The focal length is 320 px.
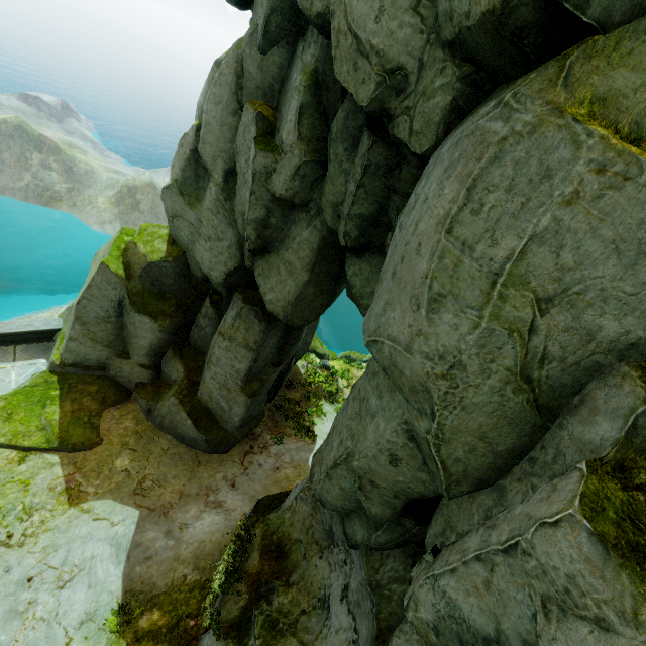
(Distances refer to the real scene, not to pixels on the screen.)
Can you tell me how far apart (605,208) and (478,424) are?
2.03 meters

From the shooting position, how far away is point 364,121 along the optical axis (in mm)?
5535

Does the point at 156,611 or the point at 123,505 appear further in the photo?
the point at 123,505

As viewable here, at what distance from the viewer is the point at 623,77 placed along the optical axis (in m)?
2.36

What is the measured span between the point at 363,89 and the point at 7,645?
49.0 feet

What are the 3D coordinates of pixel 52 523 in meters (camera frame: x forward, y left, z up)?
(10.16, 8.50, -6.30)

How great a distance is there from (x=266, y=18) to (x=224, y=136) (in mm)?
2811

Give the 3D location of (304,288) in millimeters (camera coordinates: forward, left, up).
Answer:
(9016, 521, 972)

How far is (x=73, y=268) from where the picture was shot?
36.2 m

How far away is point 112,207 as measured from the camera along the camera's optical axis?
1592 inches

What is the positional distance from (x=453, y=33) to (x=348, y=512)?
724 centimetres

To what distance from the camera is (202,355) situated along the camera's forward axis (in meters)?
14.1

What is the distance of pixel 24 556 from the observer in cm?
943

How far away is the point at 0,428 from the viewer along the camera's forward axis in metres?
11.3

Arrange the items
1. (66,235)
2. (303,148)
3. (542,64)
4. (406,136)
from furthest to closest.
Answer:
(66,235), (303,148), (406,136), (542,64)

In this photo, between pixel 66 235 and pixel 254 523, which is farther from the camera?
pixel 66 235

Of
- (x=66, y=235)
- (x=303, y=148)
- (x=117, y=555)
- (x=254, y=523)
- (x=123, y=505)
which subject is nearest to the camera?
(x=303, y=148)

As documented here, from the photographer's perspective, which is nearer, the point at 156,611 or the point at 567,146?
the point at 567,146

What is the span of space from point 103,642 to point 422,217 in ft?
42.8

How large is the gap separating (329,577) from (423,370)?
6216 mm

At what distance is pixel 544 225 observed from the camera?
93.9 inches

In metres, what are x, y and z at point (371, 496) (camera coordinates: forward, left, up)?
(4.81, -0.73, -2.58)

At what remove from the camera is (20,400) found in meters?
12.2
